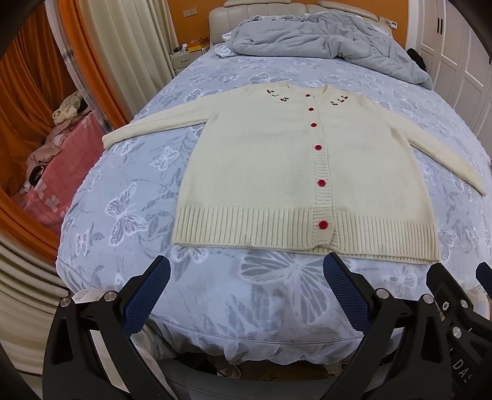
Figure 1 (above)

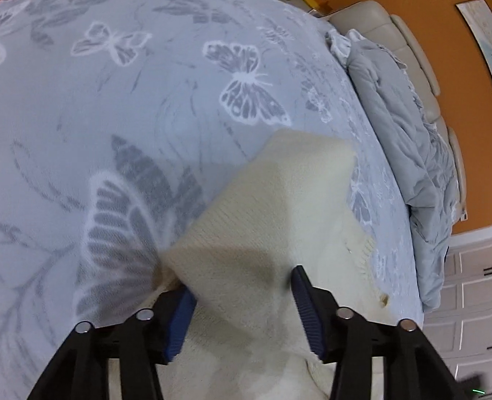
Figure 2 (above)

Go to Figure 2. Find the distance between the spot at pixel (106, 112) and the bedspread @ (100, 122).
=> ~0.3 inches.
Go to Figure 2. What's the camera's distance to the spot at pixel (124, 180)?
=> ~4.5 inches.
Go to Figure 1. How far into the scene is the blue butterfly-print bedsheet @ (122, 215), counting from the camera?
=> ~12.4 inches.
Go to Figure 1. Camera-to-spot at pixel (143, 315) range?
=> ~2.8 inches.
